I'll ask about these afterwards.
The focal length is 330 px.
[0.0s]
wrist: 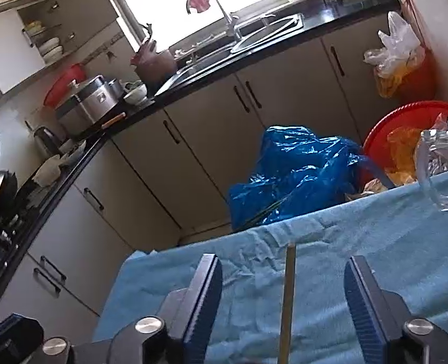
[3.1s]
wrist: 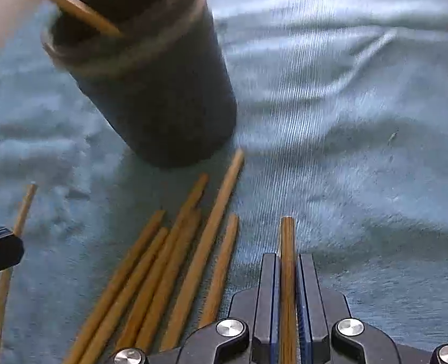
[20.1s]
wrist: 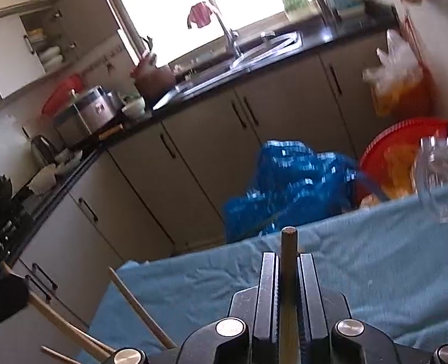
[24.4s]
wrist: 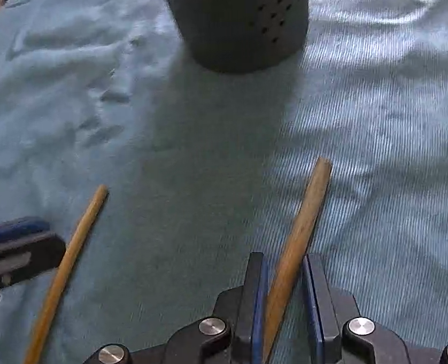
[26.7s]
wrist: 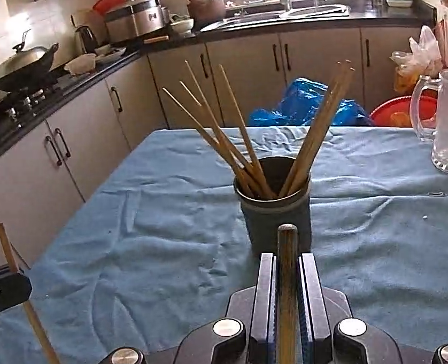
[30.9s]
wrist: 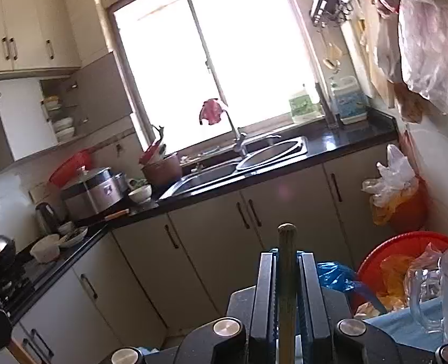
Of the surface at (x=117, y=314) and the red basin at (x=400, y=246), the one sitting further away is the surface at (x=117, y=314).
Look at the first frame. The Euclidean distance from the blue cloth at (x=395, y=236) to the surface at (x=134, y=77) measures 6.2 ft.
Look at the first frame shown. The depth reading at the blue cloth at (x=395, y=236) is 1.2 ft.
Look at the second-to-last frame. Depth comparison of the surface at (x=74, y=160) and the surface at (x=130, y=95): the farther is the surface at (x=130, y=95).
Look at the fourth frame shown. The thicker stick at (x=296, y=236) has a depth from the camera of 0.4 ft.
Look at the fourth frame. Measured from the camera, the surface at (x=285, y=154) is 0.5 ft away.
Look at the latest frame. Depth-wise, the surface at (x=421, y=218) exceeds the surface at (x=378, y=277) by 0.8 ft.
